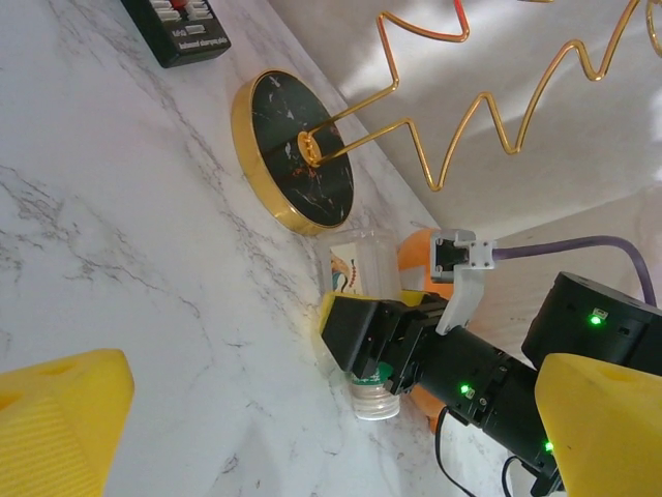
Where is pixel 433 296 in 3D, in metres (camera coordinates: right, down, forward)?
(0.094, 0.045, 0.363)

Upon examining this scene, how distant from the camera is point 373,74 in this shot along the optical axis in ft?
1.64

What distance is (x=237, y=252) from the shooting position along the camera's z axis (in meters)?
0.29

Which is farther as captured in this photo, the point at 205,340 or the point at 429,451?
the point at 429,451

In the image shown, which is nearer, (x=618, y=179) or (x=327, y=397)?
(x=327, y=397)

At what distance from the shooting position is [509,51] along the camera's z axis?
1.501 feet

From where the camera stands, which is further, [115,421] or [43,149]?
[43,149]

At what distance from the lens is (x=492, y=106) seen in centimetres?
29.5

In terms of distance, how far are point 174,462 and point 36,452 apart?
17.1 centimetres

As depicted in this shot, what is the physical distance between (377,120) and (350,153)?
0.10m

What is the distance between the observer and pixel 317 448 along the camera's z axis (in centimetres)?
30.6

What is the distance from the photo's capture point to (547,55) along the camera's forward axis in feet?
1.50

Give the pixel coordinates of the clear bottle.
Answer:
(361, 266)

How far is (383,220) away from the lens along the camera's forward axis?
1.715 ft

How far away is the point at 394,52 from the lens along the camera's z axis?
1.552ft

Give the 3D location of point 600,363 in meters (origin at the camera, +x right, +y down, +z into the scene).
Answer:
(0.059, 0.025, 0.087)

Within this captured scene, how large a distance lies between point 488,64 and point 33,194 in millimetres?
474

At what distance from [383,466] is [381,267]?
0.19 m
